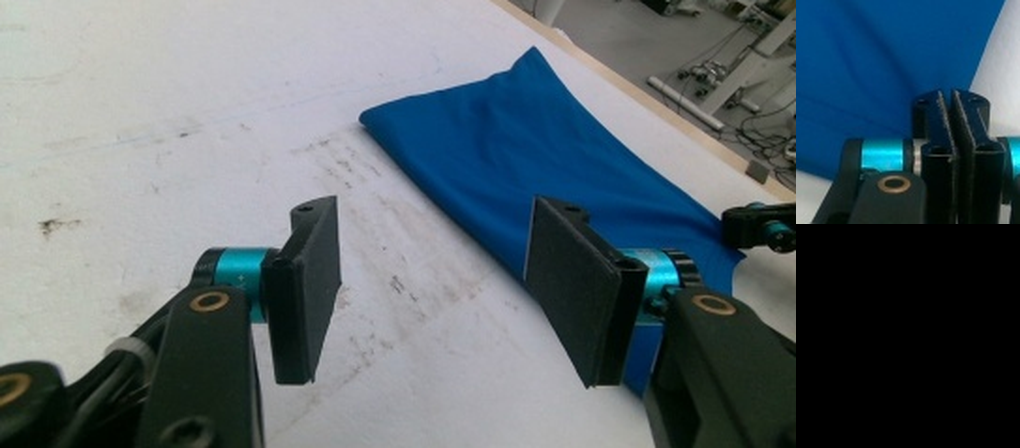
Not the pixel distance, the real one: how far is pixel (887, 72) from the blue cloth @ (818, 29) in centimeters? 4.6 centimetres
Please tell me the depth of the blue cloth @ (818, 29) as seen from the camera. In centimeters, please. 15.4 centimetres
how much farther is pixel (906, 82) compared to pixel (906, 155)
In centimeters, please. 3.3 centimetres
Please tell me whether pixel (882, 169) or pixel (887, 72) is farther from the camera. Pixel (887, 72)
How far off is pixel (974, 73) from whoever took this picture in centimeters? 12.6 centimetres
